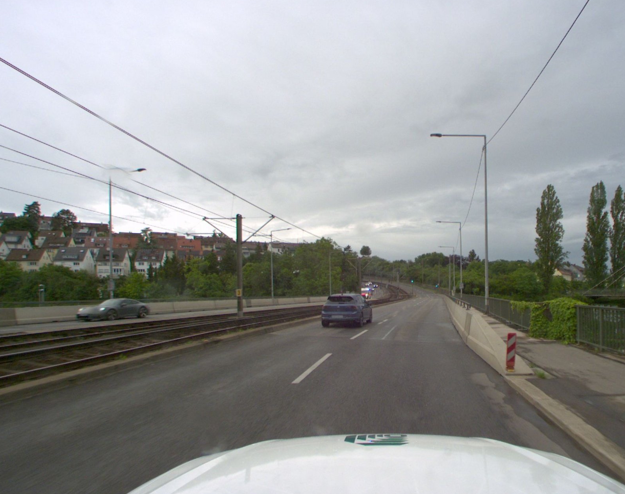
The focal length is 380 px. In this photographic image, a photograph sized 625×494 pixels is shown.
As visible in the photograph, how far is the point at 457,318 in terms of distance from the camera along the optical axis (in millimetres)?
14979

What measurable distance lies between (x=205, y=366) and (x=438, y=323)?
12495 mm

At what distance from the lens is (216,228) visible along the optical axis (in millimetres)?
22964

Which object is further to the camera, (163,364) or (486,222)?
(486,222)

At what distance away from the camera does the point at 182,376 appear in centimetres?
699

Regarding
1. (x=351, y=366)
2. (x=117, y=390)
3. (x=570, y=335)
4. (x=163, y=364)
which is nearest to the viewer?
(x=117, y=390)

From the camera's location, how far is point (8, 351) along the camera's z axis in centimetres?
1047

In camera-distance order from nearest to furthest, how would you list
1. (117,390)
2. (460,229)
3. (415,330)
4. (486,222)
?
(117,390) < (415,330) < (486,222) < (460,229)

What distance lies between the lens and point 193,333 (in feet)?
48.2

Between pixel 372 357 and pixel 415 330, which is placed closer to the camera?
pixel 372 357

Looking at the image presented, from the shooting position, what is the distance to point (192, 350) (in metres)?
9.88

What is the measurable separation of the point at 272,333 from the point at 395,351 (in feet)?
19.9

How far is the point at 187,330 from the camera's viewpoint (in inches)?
597

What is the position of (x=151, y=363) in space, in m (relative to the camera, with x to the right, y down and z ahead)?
(-3.22, 2.36, 8.22)

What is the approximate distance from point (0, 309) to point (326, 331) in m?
18.2

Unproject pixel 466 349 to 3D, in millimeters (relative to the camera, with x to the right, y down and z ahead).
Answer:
(4028, 2602, 9214)

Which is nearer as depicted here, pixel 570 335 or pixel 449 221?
pixel 570 335

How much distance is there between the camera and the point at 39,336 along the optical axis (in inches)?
566

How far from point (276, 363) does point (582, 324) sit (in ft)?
24.5

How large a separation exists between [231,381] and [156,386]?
1118mm

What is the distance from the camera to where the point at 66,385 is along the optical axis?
6428 mm

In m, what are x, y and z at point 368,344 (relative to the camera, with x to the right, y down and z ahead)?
(1.63, 2.75, 10.56)

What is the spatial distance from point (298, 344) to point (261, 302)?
3869 centimetres
